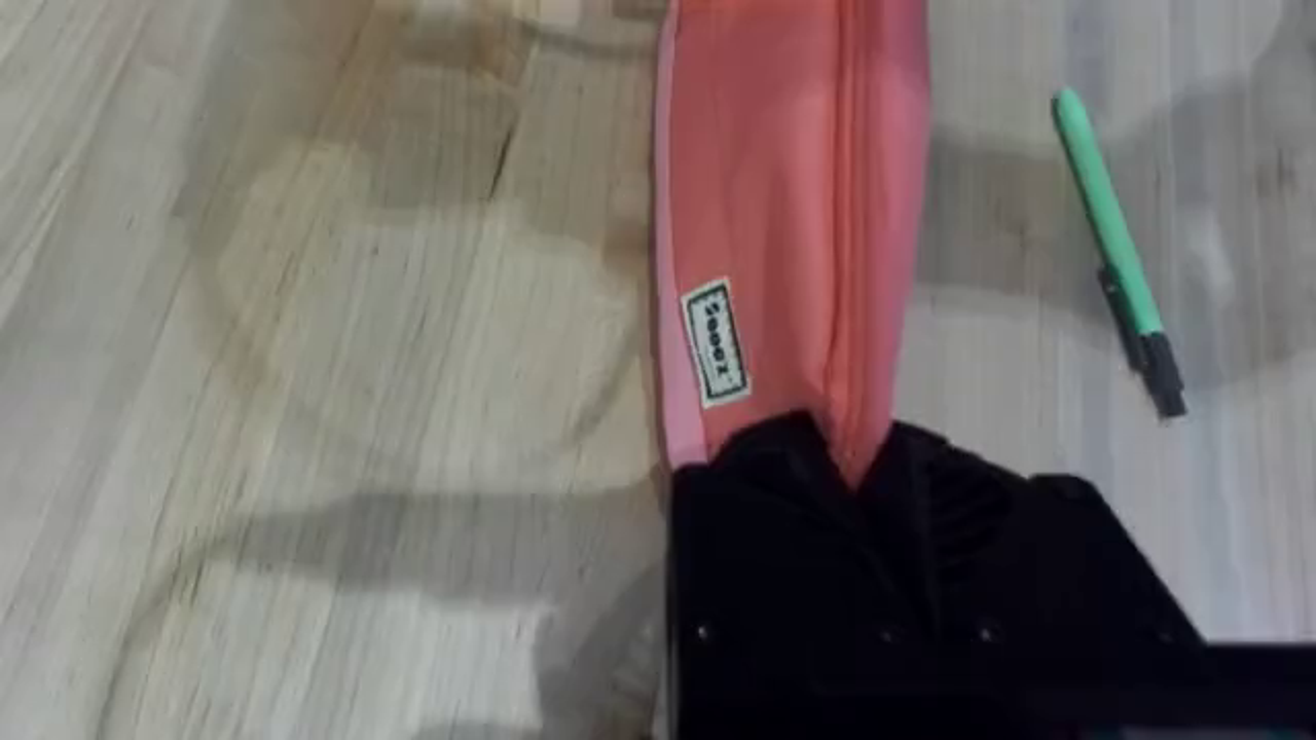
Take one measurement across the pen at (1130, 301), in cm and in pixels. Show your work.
Real span: about 14.4 cm
Opposite edges: (1057, 94), (1171, 415)
Span in pixels = sqrt((1171 - 1057)^2 + (415 - 94)^2) = 341 px
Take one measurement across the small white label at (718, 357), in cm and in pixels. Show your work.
Real span: about 3.7 cm
Opposite edges: (703, 287), (728, 401)
Span in pixels = sqrt((728 - 703)^2 + (401 - 287)^2) = 117 px
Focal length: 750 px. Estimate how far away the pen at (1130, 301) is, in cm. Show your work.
Distance from the camera = focal length * real span / span in pixels = 750 * 14.4 / 341 = 31.7 cm
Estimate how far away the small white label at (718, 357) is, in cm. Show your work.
Distance from the camera = focal length * real span / span in pixels = 750 * 3.7 / 117 = 23.7 cm
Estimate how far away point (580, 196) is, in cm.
28.2
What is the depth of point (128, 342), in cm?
24.4
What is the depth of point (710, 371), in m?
0.231
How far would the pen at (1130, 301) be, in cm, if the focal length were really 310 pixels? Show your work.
Distance from the camera = focal length * real span / span in pixels = 310 * 14.4 / 341 = 13.1 cm
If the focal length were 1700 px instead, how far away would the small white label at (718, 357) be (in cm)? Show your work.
Distance from the camera = focal length * real span / span in pixels = 1700 * 3.7 / 117 = 53.8 cm
